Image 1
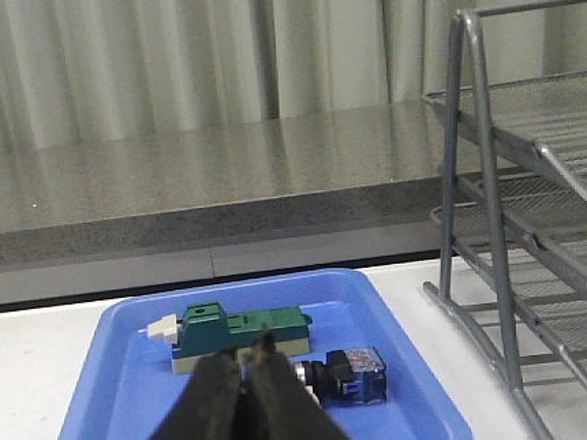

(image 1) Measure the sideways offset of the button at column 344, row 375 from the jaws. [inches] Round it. 3 to the right
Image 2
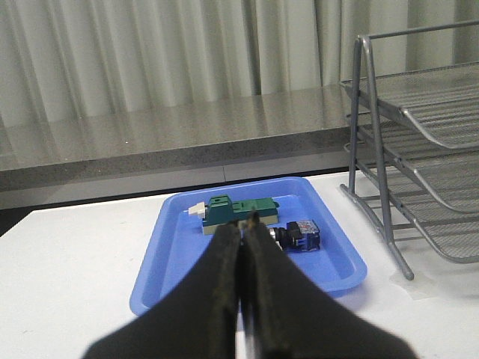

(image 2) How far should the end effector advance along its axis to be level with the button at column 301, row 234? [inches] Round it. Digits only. 13
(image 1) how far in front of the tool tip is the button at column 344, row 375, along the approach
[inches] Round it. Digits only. 13
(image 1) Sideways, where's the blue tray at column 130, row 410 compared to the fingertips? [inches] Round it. 3 to the left
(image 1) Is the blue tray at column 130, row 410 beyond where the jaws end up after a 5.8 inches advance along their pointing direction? yes
